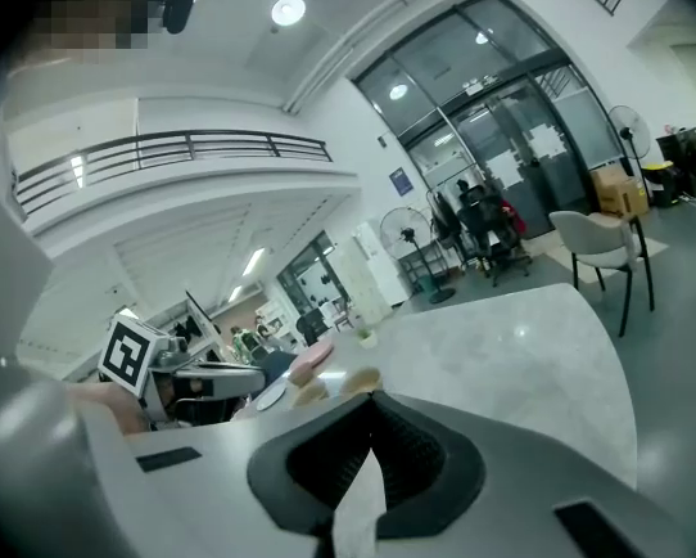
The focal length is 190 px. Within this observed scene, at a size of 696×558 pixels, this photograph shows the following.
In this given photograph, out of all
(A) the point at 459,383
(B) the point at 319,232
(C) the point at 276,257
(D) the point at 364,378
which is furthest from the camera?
(C) the point at 276,257

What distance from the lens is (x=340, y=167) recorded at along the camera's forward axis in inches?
131.76

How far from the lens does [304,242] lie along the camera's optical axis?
4.999 metres

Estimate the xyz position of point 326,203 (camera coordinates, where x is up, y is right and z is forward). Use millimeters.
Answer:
(1632, -475, 4134)

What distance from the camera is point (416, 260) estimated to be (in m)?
3.505

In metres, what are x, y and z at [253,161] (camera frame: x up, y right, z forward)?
(1.416, -1.151, 2.092)

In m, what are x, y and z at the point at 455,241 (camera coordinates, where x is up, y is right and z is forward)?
(0.661, 1.761, 2.916)

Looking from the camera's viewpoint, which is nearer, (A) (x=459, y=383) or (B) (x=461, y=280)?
(A) (x=459, y=383)

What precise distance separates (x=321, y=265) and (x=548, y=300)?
507.6 centimetres

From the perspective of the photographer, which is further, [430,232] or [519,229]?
[430,232]

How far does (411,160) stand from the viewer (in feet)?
10.344

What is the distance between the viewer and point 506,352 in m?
0.272

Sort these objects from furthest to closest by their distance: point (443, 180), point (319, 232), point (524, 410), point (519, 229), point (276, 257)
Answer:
1. point (276, 257)
2. point (319, 232)
3. point (443, 180)
4. point (519, 229)
5. point (524, 410)

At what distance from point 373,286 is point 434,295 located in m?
1.376

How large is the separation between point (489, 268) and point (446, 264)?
0.890m

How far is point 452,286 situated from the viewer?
275.4 centimetres

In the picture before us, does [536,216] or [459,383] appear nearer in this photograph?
[459,383]

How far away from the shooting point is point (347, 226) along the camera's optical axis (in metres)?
4.216

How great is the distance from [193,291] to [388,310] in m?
4.216

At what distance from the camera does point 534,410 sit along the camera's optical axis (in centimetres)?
14.9

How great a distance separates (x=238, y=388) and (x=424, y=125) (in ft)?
13.596

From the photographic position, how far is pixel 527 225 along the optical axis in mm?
2416

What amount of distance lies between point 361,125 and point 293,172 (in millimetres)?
1875
